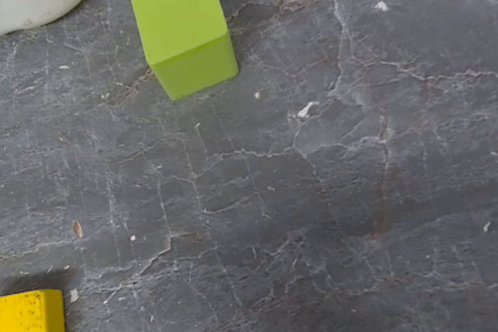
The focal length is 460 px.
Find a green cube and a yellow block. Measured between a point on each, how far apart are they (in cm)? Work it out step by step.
Green cube: at (176, 5), depth ~ 16.4 cm
Yellow block: at (20, 324), depth ~ 17.3 cm
Difference across the image ~ 12.2 cm
Depth difference = 17.3 - 16.4 = 0.9 cm
Total distance = sqrt(difference across the image**2 + depth difference**2) = sqrt(12.2**2 + 0.9**2) = 12.2 cm
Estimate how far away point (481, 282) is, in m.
0.157
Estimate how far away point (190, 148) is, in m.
0.187
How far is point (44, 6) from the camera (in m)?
0.188
